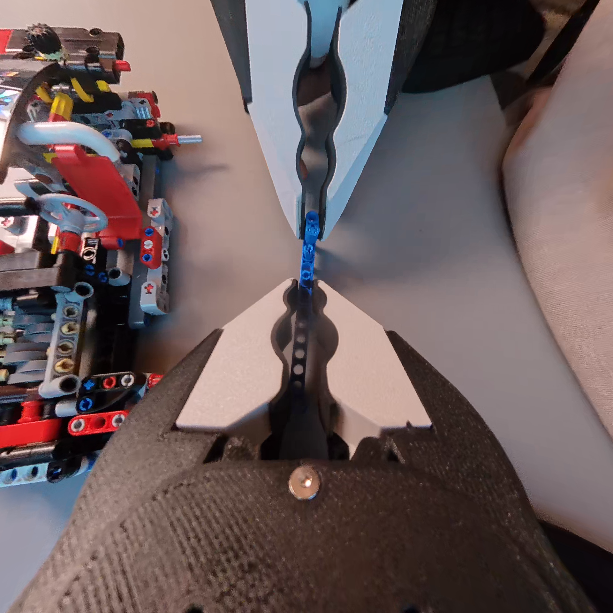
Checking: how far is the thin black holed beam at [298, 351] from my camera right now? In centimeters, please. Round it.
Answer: From where the picture was taken, the thin black holed beam at [298, 351] is about 14 cm away.
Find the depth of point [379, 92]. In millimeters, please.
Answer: The range from the camera to point [379, 92] is 115 mm.
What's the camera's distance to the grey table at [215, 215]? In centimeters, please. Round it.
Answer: The depth of the grey table at [215, 215] is 17 cm.
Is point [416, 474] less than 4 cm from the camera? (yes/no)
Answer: No
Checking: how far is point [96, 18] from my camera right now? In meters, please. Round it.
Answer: From the lens, point [96, 18] is about 0.23 m away.
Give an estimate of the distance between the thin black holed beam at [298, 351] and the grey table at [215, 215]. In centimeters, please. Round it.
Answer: The estimated distance from the grey table at [215, 215] to the thin black holed beam at [298, 351] is 11 cm.
